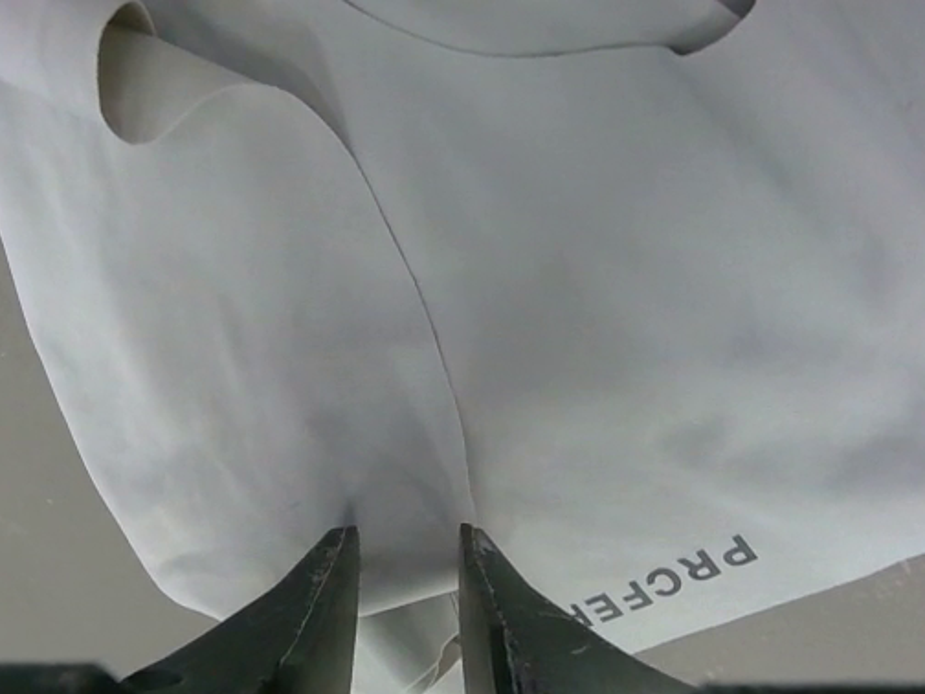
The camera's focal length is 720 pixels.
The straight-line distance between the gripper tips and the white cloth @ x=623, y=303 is 6.2 cm.
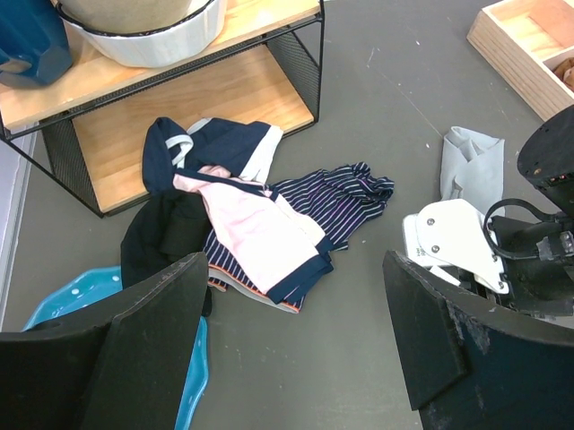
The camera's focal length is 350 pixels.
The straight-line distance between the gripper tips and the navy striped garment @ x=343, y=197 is 26.2 cm.
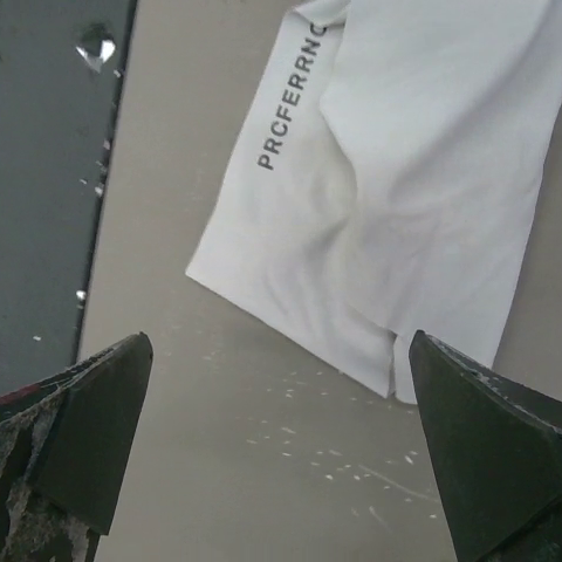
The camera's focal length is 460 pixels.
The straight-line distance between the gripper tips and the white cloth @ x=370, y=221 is 9.5 cm.
